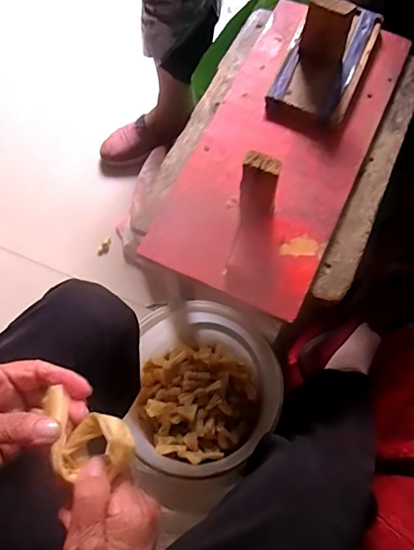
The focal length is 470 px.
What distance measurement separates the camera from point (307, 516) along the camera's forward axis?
1.214ft

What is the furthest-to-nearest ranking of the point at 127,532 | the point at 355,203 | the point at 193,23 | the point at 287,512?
the point at 193,23 > the point at 355,203 > the point at 287,512 > the point at 127,532

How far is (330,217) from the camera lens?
47.5cm

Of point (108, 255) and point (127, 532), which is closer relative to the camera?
point (127, 532)

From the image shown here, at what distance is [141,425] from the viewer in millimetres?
759

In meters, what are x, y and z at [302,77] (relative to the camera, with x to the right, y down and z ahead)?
(0.105, -0.217, 0.516)

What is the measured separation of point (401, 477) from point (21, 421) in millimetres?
505

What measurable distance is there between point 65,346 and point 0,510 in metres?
0.150

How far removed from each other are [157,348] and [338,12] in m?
0.542

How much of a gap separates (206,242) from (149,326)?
269 millimetres

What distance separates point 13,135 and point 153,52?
406mm

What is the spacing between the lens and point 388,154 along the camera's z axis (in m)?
0.512

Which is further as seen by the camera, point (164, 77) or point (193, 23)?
point (164, 77)

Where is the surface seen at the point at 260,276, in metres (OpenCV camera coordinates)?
(0.052, 0.001, 0.454)

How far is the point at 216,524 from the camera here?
40.0cm

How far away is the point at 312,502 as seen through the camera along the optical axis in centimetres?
37.6

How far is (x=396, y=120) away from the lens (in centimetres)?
52.7

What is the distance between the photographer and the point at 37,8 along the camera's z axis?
1539 millimetres

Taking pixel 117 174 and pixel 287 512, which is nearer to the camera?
pixel 287 512

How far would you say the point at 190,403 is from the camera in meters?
0.732

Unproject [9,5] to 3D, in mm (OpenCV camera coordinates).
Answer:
(-625, -855, 1502)

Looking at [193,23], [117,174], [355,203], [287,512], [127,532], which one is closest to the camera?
[127,532]

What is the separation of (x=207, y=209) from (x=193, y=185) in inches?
1.29
